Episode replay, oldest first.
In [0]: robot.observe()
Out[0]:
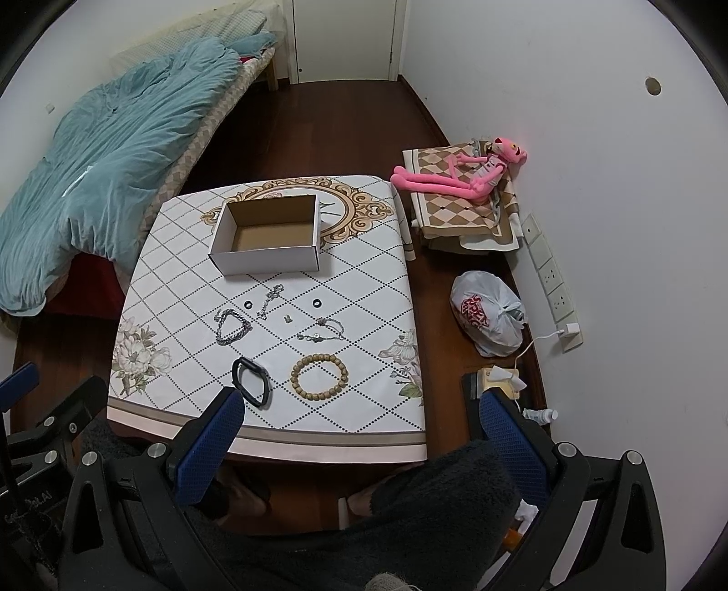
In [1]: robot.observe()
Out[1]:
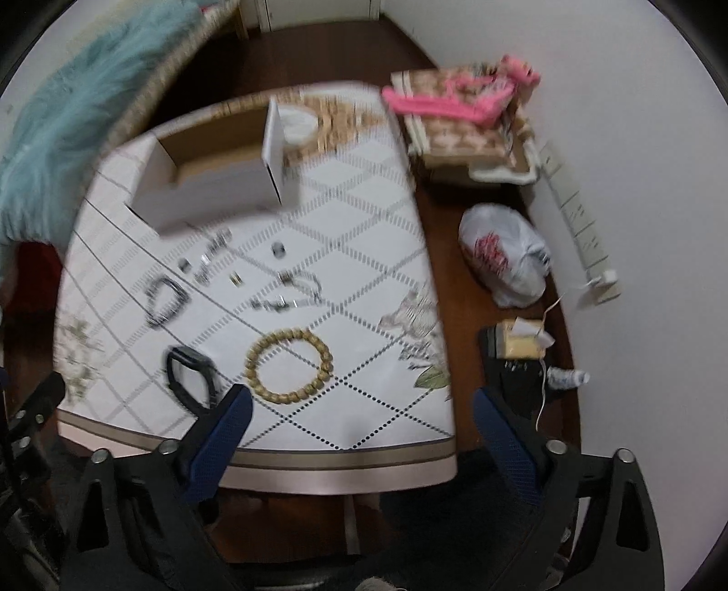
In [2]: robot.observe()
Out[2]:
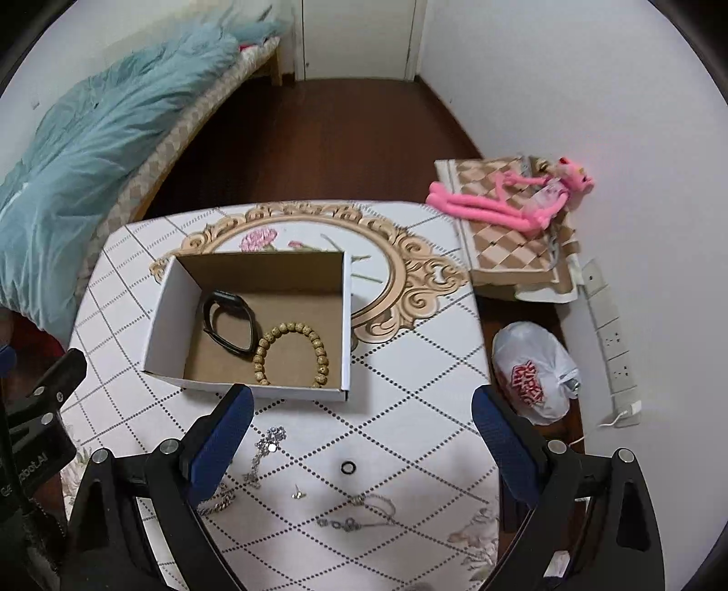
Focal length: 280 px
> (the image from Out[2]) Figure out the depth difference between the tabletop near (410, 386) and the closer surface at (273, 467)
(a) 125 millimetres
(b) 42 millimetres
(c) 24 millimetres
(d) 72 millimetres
(b)
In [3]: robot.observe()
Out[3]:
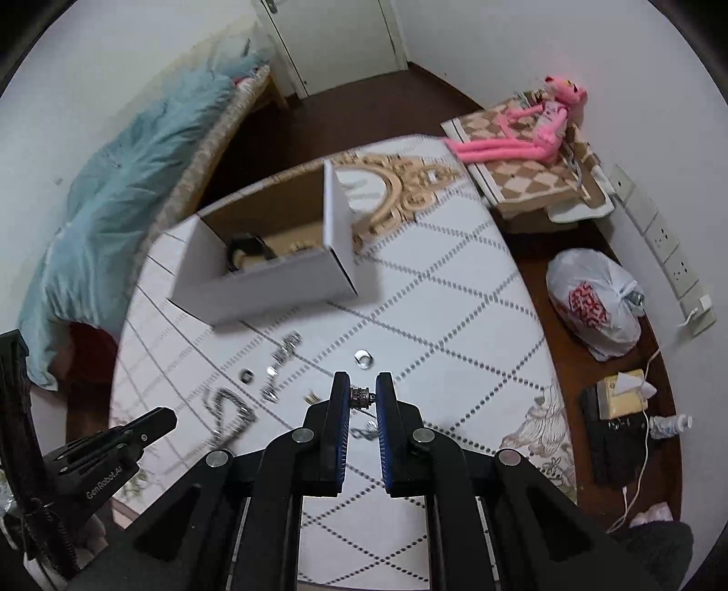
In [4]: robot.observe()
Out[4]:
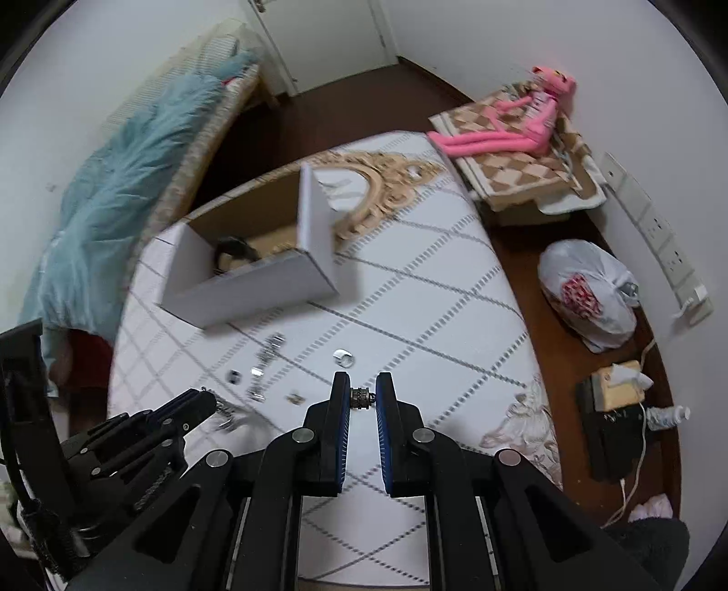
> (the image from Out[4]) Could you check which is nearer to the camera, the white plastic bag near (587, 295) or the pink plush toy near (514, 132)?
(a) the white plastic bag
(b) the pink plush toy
(a)
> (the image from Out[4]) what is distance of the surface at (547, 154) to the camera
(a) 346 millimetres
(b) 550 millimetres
(b)
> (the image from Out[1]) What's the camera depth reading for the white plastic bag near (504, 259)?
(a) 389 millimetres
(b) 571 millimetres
(b)
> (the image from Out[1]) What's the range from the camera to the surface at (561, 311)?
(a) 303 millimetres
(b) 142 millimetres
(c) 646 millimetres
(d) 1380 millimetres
(c)
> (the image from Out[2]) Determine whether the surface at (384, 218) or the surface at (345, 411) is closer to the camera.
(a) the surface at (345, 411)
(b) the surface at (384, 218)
(a)
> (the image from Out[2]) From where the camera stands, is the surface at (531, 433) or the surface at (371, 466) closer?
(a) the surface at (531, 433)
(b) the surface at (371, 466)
(a)
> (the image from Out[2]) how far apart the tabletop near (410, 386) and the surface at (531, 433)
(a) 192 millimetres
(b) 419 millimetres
(a)
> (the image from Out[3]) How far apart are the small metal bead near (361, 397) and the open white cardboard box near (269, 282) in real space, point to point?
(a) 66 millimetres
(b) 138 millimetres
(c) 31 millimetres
(b)
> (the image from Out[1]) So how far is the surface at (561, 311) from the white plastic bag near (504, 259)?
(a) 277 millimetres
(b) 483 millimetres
(a)
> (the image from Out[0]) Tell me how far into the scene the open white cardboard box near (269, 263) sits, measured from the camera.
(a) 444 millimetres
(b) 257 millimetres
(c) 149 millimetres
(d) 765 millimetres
(a)
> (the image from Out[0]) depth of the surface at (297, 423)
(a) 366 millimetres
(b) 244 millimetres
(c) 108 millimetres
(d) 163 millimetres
(a)
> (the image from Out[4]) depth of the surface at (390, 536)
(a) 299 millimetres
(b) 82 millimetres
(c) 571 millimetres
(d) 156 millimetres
(d)
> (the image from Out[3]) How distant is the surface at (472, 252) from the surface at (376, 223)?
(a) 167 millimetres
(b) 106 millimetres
(b)
